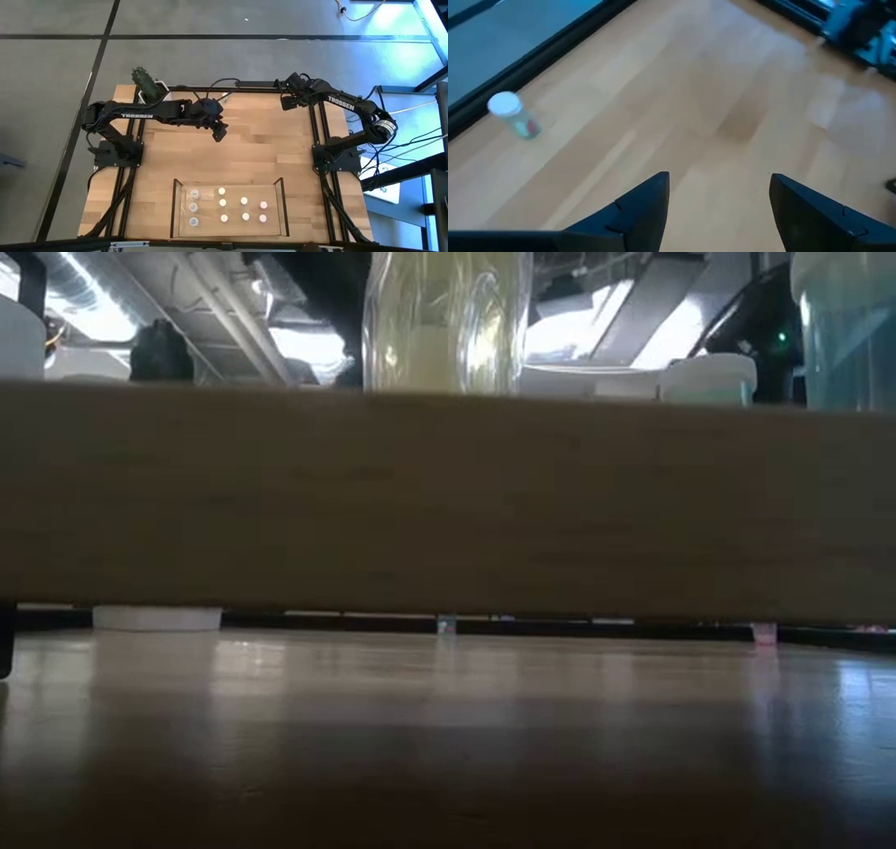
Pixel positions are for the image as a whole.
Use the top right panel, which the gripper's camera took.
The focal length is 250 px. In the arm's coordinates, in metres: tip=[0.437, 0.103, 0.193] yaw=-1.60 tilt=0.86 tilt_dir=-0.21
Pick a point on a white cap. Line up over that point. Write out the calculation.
White cap: pixel (505, 102)
Where the gripper would land: (672, 241)
Gap right in the picture ~ -0.183 m
Gap up in the picture ~ 0.119 m
Picture right, in the arm's axes = (cos(yaw), sin(yaw)) = (cos(-1.60), sin(-1.60)) = (-0.029, -1.000)
Picture up, in the arm's axes = (-sin(yaw), cos(yaw)) = (1.000, -0.029)
Move = gap right * picture right + gap up * picture up = -0.183 * (-0.029, -1.000) + 0.119 * (1.000, -0.029) = (0.124, 0.180) m
New position = tip + move = (0.437, 0.103) + (0.124, 0.180) = (0.561, 0.283) m
Length of the move = sqrt(0.124**2 + 0.180**2) = 0.219 m
Lined up before moving (within 0.02 m)? 0.219 >= 0.02, so no
